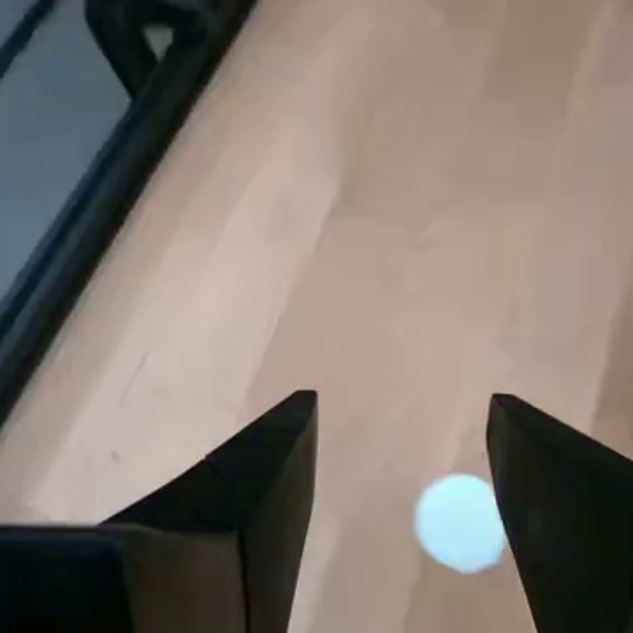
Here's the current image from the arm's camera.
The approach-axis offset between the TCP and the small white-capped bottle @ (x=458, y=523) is 4 cm.
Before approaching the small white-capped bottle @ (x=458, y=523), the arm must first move 2 cm to the right and 6 cm down.
